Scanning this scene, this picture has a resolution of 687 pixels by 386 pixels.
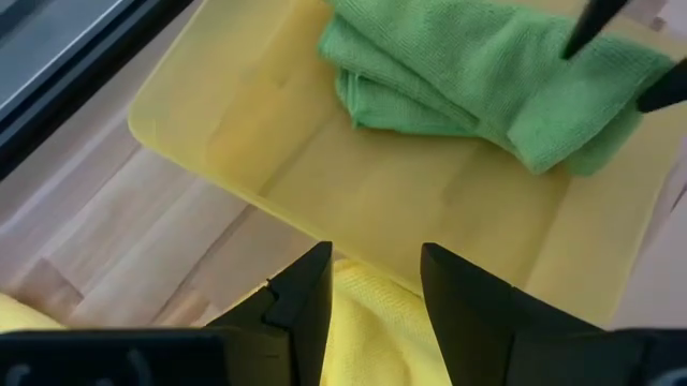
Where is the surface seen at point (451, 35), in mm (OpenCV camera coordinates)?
(63, -97, 209)

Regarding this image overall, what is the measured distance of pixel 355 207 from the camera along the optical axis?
9.11 inches

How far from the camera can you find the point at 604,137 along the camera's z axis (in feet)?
0.623

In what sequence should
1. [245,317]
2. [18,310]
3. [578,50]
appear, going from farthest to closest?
[18,310]
[578,50]
[245,317]

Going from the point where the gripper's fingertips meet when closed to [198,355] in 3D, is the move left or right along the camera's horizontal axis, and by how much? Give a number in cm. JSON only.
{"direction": "left", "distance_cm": 2.5}

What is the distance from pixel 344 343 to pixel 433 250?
0.379ft

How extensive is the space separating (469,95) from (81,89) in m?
0.256

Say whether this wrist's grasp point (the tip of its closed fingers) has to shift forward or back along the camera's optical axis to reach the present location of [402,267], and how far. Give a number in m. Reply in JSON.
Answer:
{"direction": "forward", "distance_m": 0.116}

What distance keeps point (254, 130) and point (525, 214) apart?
0.193 metres

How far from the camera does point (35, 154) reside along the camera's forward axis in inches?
9.13

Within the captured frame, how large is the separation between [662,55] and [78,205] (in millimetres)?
342

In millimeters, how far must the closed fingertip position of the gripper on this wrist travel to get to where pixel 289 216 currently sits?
129

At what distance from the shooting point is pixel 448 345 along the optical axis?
0.085 m

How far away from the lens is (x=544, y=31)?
19.4cm

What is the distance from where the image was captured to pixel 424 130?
228 millimetres

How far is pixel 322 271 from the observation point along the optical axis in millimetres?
83

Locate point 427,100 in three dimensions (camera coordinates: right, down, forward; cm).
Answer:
(5.1, -6.1, 21.9)

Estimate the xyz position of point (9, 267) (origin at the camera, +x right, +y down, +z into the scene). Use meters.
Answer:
(-0.215, 0.045, 0.219)

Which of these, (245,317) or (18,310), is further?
(18,310)

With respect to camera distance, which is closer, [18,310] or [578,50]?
[578,50]

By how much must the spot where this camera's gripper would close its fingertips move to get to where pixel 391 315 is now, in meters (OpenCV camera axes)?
(0.013, 0.044, 0.073)

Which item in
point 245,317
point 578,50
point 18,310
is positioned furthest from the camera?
point 18,310

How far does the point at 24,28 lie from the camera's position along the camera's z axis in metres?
0.240

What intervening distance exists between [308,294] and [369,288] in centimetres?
12.2

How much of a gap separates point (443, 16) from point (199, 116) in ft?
0.566

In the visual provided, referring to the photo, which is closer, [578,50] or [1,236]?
[578,50]

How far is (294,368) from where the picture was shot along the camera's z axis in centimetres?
6.1
